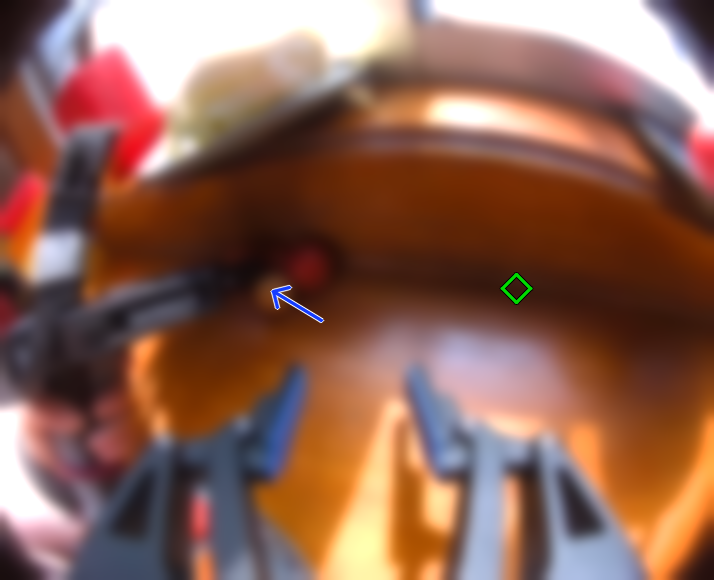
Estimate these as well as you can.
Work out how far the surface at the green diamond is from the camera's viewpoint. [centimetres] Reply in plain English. Estimated at 15.5 cm.
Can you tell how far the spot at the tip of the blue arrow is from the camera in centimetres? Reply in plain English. About 17.1 cm.
